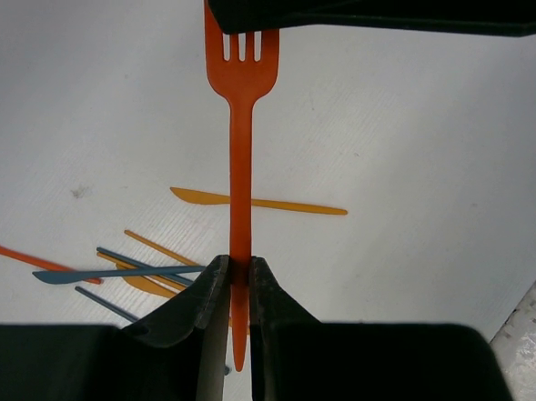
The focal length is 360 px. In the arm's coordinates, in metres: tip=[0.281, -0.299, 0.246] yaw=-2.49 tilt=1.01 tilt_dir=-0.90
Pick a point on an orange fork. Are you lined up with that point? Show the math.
Orange fork: at (240, 81)
Where the gripper would land, going straight down: (240, 264)
Offset right in the picture ≈ 0.002 m
Offset up in the picture ≈ 0.056 m
Picture right, in the arm's axes = (cos(yaw), sin(yaw)) = (cos(-2.49), sin(-2.49)) = (-0.795, -0.606)
Picture up, in the arm's axes = (-sin(yaw), cos(yaw)) = (0.606, -0.795)
Move = offset right × picture right + offset up × picture up = 0.002 × (-0.795, -0.606) + 0.056 × (0.606, -0.795) = (0.032, -0.046) m
Target = tip + move = (0.281, -0.299) + (0.032, -0.046) = (0.313, -0.345) m
Distance to move = √(0.032² + (-0.046)²) = 0.056 m
Lined up (within 0.02 m)? 0.056 ≥ 0.02, so no
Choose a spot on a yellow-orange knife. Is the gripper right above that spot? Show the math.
Yellow-orange knife: at (197, 197)
Where the gripper would land, going straight down: (240, 264)
Offset right in the picture ≈ -0.064 m
Offset up in the picture ≈ 0.074 m
Picture right, in the arm's axes = (cos(yaw), sin(yaw)) = (cos(-2.49), sin(-2.49)) = (-0.795, -0.606)
Picture up, in the arm's axes = (-sin(yaw), cos(yaw)) = (0.606, -0.795)
Move = offset right × picture right + offset up × picture up = -0.064 × (-0.795, -0.606) + 0.074 × (0.606, -0.795) = (0.096, -0.020) m
Target = tip + move = (0.281, -0.299) + (0.096, -0.020) = (0.377, -0.319) m
Distance to move = √(0.096² + (-0.020)²) = 0.098 m
Lined up (within 0.02 m)? 0.098 ≥ 0.02, so no
